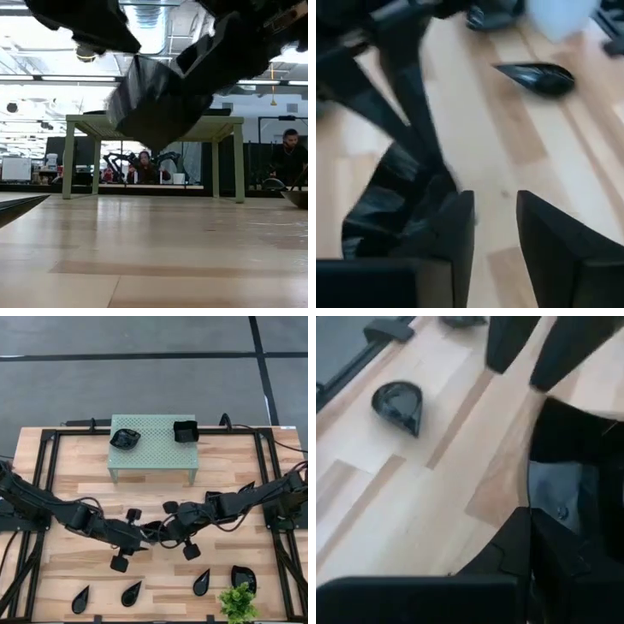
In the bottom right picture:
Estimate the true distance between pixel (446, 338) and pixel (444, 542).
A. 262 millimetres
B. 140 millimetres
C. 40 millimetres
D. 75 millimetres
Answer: A
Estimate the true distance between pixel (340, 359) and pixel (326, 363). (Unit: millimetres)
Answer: 17 millimetres
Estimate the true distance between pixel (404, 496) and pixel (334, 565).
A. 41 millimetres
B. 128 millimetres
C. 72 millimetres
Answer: C
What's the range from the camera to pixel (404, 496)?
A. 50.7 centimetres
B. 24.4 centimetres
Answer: B
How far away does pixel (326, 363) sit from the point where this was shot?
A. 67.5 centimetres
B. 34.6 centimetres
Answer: B
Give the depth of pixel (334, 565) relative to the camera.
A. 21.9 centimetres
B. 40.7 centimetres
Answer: A
